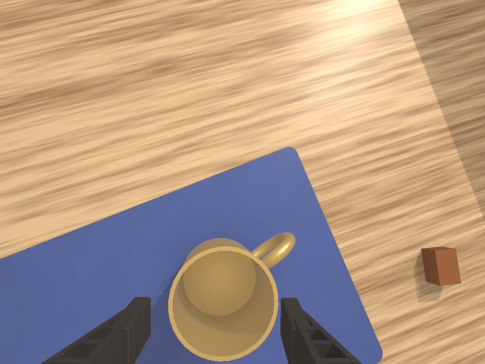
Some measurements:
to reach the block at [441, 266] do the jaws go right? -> Yes
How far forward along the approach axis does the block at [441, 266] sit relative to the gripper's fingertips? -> 15.1 centimeters forward.
